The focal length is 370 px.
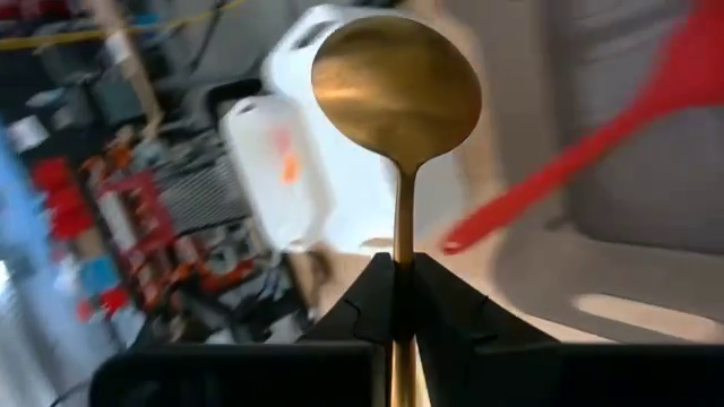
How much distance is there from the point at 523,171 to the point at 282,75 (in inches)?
9.22

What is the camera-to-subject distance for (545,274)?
0.753ft

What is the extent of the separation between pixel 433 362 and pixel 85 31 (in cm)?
326.4

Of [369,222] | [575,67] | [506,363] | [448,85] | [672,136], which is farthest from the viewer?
[369,222]

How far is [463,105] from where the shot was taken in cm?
9.9

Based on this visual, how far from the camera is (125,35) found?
76.54 inches

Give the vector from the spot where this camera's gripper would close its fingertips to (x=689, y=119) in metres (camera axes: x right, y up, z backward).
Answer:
(0.151, 0.062, -0.071)

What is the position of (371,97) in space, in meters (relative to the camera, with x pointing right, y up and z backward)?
(0.002, 0.030, -0.100)

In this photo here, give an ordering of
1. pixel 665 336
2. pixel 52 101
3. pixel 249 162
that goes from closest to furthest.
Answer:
pixel 665 336, pixel 249 162, pixel 52 101

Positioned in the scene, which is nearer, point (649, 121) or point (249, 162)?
point (649, 121)

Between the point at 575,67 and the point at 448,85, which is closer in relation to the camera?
the point at 448,85

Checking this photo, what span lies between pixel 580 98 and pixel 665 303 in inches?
4.69

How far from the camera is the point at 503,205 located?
0.759ft

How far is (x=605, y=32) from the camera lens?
7.57 inches

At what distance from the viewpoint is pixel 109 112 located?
2.06 m

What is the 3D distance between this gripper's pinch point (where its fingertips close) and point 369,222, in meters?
0.25

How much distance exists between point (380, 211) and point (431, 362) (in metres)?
0.29

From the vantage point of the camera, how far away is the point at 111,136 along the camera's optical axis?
209.9 centimetres

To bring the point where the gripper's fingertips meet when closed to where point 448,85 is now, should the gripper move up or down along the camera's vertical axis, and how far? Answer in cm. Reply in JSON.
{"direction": "up", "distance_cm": 5.1}

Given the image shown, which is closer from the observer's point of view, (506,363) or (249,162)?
(506,363)

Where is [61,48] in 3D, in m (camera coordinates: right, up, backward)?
(-1.994, 1.050, -2.401)

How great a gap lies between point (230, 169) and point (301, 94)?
285 mm

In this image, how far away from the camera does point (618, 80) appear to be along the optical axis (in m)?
0.20

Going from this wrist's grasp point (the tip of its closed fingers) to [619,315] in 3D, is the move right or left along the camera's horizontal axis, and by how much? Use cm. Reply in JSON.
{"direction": "right", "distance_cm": 11.8}

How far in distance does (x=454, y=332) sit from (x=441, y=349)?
0.01m

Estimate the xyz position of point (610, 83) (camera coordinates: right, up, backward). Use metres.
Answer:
(0.135, 0.068, -0.199)

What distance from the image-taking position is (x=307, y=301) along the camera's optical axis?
2.553 ft
